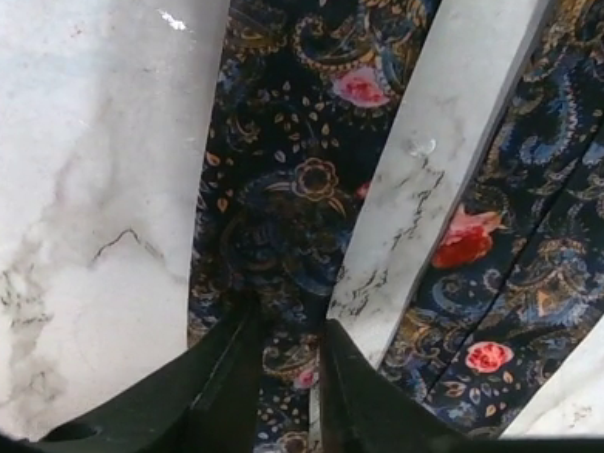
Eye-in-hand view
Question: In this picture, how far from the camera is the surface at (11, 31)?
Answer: 10.8 centimeters

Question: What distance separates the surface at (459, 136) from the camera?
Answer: 11.9 centimeters

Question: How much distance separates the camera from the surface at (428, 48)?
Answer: 10.8 centimeters

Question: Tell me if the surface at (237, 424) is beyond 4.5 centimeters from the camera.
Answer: yes

